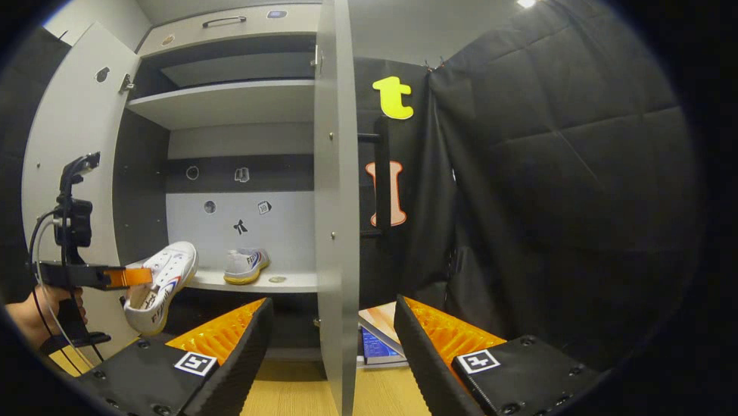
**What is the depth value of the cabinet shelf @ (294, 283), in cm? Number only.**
44.7

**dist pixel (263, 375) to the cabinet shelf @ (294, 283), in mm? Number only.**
327

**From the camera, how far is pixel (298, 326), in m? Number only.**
0.539

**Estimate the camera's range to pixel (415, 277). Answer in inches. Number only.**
42.7

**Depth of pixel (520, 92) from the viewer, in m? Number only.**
0.614

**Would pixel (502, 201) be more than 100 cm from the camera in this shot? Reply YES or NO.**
NO

